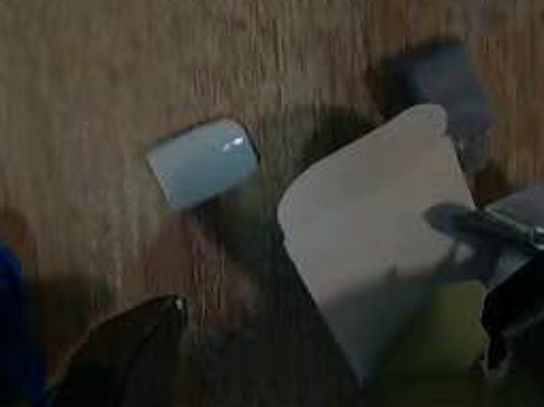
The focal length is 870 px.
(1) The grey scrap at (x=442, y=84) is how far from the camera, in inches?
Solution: 4.9 in
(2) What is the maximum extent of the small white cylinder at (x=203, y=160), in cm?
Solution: 1.6 cm
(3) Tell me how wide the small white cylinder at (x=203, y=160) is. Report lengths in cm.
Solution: 1.1 cm
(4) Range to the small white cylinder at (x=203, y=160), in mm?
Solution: 130 mm
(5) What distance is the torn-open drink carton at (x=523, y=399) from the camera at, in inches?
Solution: 4.4 in
